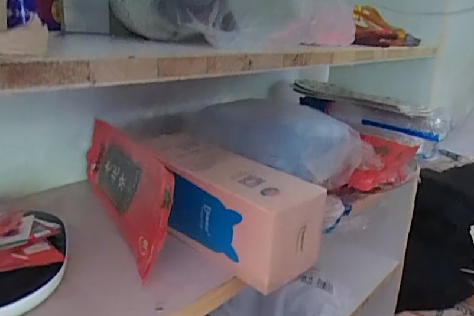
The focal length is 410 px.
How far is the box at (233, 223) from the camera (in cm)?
42.4
